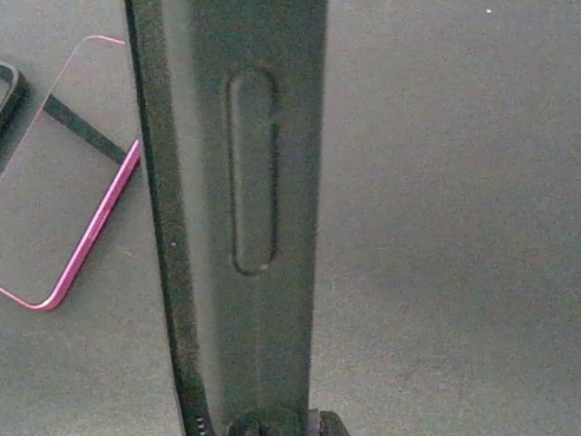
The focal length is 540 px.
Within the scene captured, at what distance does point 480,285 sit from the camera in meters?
0.217

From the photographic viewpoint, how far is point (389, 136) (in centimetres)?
25.0

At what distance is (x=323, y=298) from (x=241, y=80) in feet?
0.637

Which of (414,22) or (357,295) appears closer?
(357,295)

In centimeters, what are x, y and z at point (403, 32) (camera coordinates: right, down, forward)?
(5.4, -8.9, 26.9)

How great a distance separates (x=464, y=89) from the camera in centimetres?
25.0

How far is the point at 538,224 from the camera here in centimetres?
22.1

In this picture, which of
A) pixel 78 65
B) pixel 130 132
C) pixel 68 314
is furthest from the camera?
pixel 78 65

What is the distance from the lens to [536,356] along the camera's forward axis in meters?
0.203

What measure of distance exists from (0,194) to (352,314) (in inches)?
7.76

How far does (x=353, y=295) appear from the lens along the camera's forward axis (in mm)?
227

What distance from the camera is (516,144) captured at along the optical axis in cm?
23.5

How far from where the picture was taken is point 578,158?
0.227m

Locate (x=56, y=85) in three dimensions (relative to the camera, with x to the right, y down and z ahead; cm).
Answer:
(-13.1, -7.4, 30.0)

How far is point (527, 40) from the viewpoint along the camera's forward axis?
252 millimetres

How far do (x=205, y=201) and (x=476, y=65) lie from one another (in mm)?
237

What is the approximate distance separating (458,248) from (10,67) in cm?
27.4

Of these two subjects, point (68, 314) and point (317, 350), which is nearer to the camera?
point (317, 350)

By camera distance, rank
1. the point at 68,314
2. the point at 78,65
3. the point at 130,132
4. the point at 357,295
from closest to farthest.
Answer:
the point at 357,295
the point at 68,314
the point at 130,132
the point at 78,65

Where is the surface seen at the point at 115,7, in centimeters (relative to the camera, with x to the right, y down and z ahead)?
(-10.4, -12.4, 32.2)

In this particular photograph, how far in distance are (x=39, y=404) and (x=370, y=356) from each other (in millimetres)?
154

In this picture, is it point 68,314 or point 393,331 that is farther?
point 68,314

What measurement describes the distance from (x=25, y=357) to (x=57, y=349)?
0.018 metres
